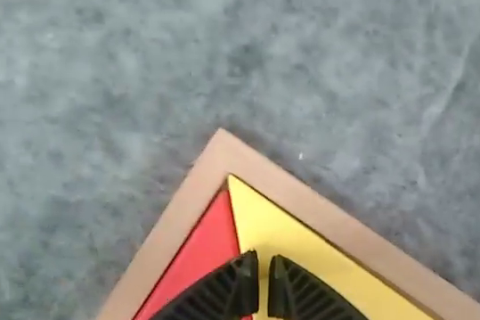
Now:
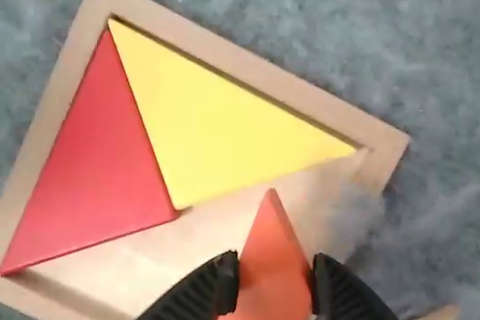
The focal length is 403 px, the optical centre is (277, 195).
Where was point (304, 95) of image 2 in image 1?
[425, 285]
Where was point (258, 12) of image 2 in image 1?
[382, 181]
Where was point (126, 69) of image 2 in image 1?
[239, 235]
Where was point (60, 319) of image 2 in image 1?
out of view
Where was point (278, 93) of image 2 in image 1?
[397, 278]
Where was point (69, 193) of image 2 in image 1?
out of view
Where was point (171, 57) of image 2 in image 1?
[289, 228]
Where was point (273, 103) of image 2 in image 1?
[390, 288]
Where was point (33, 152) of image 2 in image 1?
[122, 306]
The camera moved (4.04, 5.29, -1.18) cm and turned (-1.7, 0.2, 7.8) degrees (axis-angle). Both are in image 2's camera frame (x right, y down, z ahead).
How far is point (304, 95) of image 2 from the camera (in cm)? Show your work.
Same point in image 1: (425, 285)
Lens distortion: small
With the camera's turn undone = (425, 285) rotated by (1.7, -0.2, -7.8) degrees = (433, 252)
Disparity in y = 252 − 95 = 157 px
Pixels from centre = 252 − 195 = 57 px
Depth = (focal length × move down − pixels from centre × move ahead) ÷ disparity = (403 × 5.29 − 57 × (-1.18)) ÷ 157 = (2131.87 − (-67.26)) ÷ 157 = 2199.13 ÷ 157 = 14.0 cm
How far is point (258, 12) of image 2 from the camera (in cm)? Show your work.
Same point in image 1: (382, 181)
Lens distortion: small
With the camera's turn undone = (382, 181) rotated by (1.7, -0.2, -7.8) degrees = (377, 155)
Disparity in y = 155 − 12 = 143 px
Pixels from centre = 155 − 195 = -40 px
Depth = (focal length × move down − pixels from centre × move ahead) ÷ disparity = (403 × 5.29 − (-40) × (-1.18)) ÷ 143 = (2131.87 − 47.2) ÷ 143 = 2084.67 ÷ 143 = 14.6 cm
